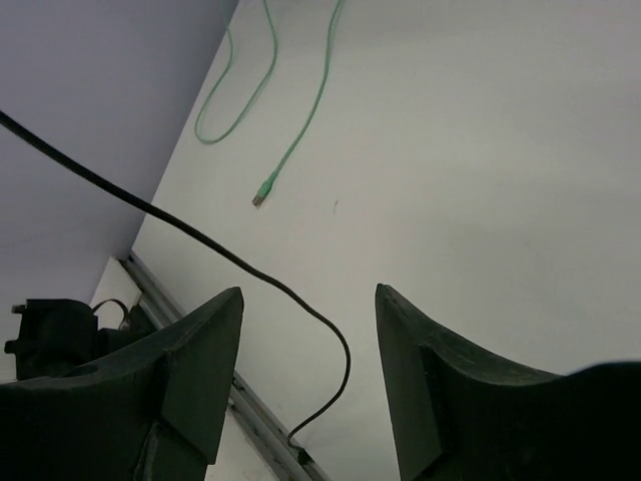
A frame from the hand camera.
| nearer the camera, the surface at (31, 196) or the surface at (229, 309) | The surface at (229, 309). |
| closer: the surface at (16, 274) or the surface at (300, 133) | The surface at (300, 133). |
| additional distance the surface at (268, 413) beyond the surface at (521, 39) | 68 millimeters. |
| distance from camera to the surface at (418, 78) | 332 millimeters. |
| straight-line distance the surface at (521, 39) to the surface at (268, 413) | 351 millimeters. |
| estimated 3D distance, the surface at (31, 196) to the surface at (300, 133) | 485 millimeters. |
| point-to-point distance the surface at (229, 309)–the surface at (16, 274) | 698 millimeters. |
